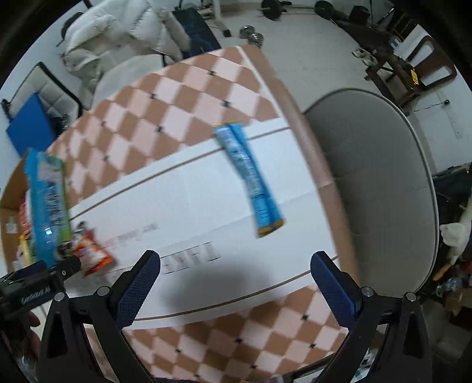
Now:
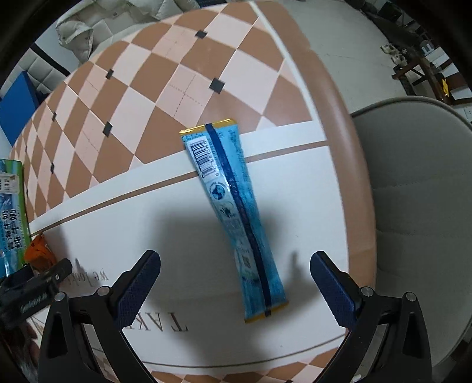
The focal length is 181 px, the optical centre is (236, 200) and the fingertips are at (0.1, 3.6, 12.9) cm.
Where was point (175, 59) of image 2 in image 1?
[198, 88]
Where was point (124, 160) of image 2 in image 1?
[173, 146]
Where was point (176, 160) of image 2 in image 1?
[209, 142]
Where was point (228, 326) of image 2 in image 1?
[248, 245]
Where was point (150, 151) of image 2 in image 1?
[192, 139]
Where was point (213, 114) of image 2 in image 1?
[226, 118]
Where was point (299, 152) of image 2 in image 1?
[274, 133]
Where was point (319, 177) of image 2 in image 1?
[287, 145]
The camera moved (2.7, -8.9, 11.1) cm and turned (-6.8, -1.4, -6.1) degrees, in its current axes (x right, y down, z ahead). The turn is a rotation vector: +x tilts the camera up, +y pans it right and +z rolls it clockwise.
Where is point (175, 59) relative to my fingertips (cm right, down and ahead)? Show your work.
In image 1: (198, 88)
Lens distortion: too large to triangulate
Depth by eye ≈ 13.7 cm
Right of the camera ≈ -6.3 cm
Down from the camera ≈ -14.7 cm
Offset = (right, down, depth) - fingertips = (-6.3, -14.7, 13.7) - (0.1, 3.6, 12.9) = (-6.4, -18.3, 0.8) cm
Between the fingers? no
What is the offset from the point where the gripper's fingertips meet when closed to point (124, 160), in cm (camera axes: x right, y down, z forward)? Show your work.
In image 1: (173, 146)
Lens distortion: too large to triangulate
Depth by eye ≈ 14.5 cm
Right of the camera ≈ -10.6 cm
Down from the camera ≈ -3.9 cm
Offset = (right, down, depth) - fingertips = (-10.6, -3.9, 14.5) - (0.1, 3.6, 12.9) = (-10.7, -7.5, 1.6) cm
Between the fingers? no
